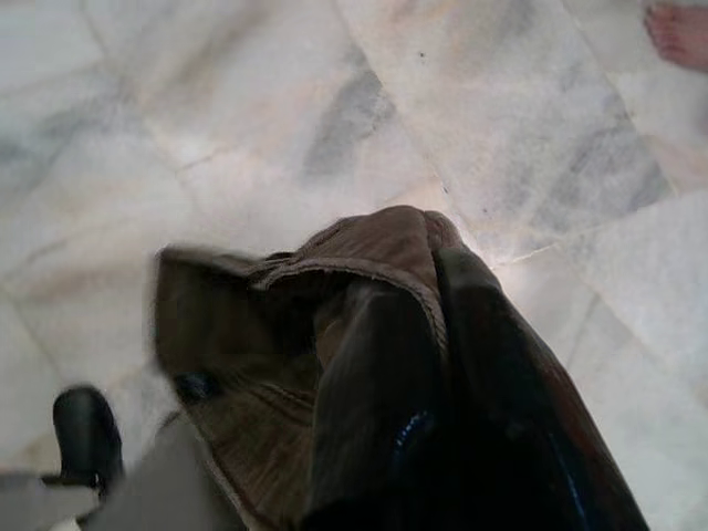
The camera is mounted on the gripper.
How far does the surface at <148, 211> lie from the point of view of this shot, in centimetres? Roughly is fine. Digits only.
62

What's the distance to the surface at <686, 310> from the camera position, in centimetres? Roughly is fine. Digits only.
71

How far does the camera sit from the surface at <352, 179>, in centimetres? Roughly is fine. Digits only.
65

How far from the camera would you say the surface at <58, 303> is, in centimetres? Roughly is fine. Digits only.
60

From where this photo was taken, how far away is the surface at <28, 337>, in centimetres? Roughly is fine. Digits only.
59

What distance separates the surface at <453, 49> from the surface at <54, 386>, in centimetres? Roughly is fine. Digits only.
74

